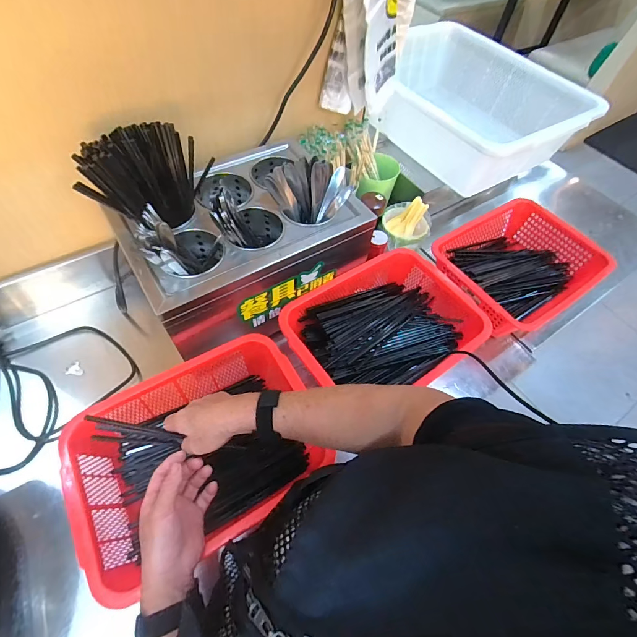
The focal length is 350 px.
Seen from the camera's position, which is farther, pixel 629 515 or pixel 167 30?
pixel 167 30

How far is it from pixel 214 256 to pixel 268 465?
1.137 ft

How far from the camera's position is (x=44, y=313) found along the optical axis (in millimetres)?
710

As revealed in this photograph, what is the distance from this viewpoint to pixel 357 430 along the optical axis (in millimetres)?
394

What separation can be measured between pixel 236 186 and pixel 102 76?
0.254 meters

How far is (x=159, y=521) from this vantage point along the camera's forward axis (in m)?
0.398

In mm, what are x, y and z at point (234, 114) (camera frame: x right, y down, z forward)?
(-159, -388, 663)

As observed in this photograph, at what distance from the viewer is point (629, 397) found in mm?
1441

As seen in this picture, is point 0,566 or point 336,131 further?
point 336,131

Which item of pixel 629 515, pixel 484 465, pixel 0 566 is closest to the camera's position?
pixel 629 515

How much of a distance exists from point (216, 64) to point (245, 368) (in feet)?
1.721

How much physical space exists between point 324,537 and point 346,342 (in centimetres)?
43.4

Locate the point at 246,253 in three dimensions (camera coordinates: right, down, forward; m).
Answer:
(-0.118, -0.107, 0.570)

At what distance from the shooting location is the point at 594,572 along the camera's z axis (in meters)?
0.146

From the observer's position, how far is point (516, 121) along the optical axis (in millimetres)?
983

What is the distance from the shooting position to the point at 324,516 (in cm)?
24.3

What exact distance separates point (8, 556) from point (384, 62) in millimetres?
1096

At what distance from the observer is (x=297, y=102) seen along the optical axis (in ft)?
2.410

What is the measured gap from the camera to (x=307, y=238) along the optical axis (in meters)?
0.588

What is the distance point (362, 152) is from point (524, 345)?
55.7 centimetres

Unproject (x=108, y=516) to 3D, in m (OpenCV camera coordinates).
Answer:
(-0.292, 0.275, 0.486)

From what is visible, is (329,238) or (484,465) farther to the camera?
(329,238)

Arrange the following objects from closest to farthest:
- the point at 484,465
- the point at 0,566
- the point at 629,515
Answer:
the point at 629,515, the point at 484,465, the point at 0,566
